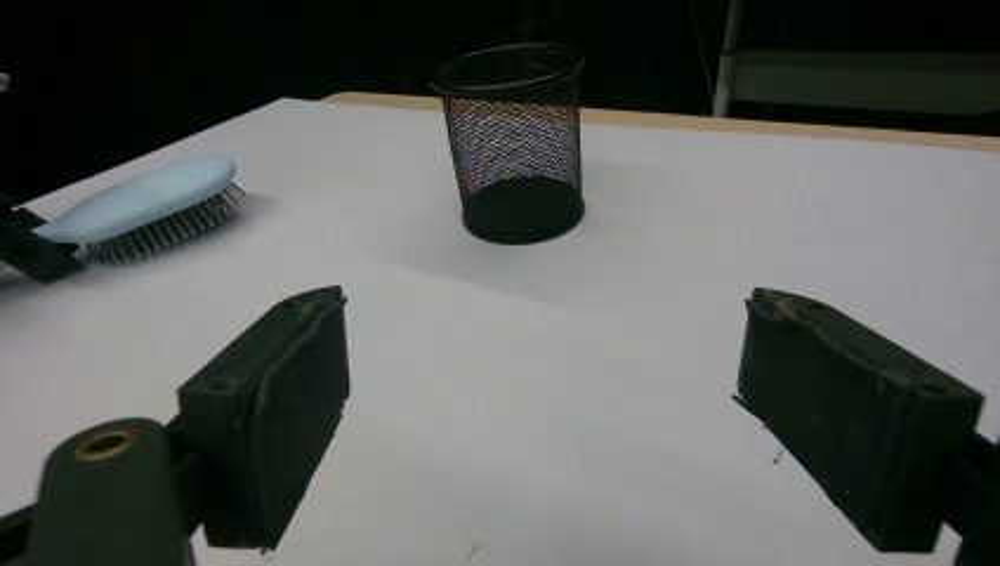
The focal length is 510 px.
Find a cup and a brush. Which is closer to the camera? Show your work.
Cup: pixel (505, 88), depth ≈ 25.9 cm
Brush: pixel (161, 208), depth ≈ 34.2 cm
Compare the depths: 25.9 < 34.2
Closer to the camera: cup
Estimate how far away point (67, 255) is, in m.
0.349
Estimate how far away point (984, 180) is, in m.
0.323
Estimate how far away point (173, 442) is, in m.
0.063
